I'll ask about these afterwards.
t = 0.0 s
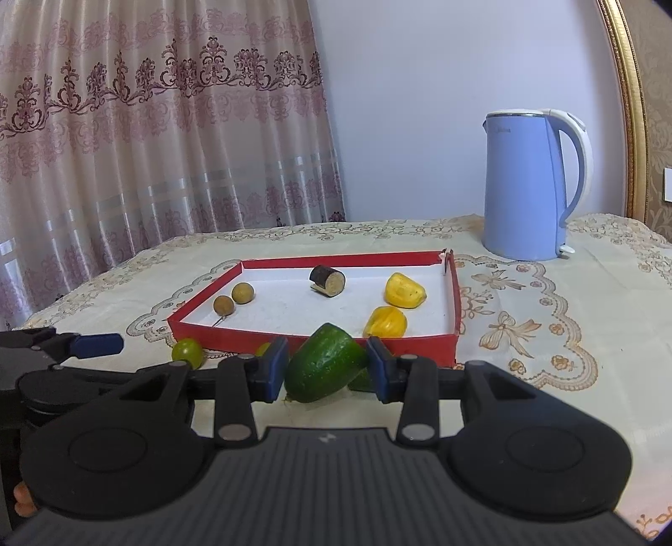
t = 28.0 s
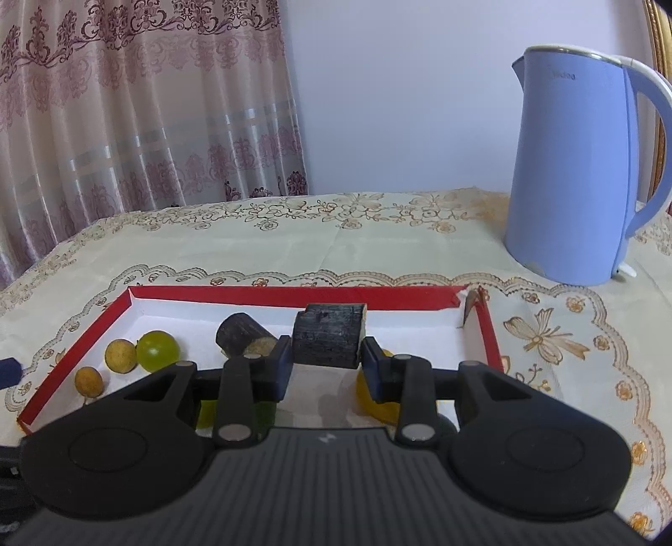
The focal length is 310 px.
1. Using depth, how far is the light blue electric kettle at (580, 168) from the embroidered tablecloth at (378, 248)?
Approx. 9.2 inches.
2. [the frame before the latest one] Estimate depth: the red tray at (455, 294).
Approx. 12.0 inches.
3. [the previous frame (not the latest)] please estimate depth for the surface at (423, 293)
Approx. 13.3 inches.
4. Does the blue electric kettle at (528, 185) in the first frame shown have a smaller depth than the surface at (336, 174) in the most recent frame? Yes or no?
Yes.
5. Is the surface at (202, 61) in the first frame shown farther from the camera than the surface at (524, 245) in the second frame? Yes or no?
Yes.
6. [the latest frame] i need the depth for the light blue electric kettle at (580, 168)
Approx. 8.0 inches.
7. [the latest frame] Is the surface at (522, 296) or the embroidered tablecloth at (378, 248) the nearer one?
The surface at (522, 296).
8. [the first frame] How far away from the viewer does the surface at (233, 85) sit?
Approx. 41.1 inches.
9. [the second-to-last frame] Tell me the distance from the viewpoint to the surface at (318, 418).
Approx. 8.8 inches.
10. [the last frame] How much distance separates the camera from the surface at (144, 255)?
Approx. 16.4 inches.
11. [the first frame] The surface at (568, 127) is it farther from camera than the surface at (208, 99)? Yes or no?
No.
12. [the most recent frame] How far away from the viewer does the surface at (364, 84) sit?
Approx. 38.1 inches.
